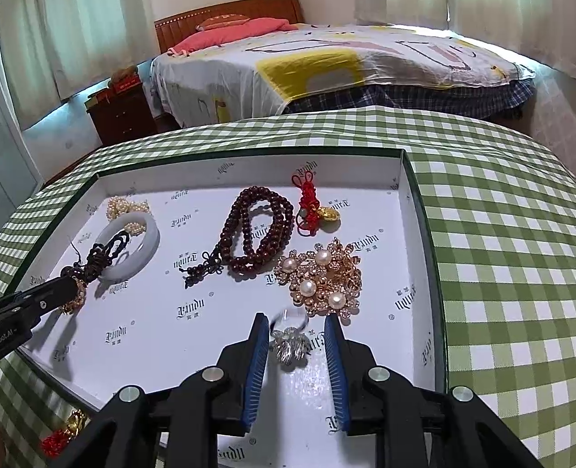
Q: I want to know how far the spot at pixel (144, 206) is from the camera. Roughly is fine.
A: 9 inches.
Q: How far away from the viewer does the spot at pixel (310, 275) sit? Roughly is fine.
A: 6 inches.
Q: Compare the depth of the spot at pixel (179, 56) and the spot at pixel (329, 457). Which is farther?
A: The spot at pixel (179, 56).
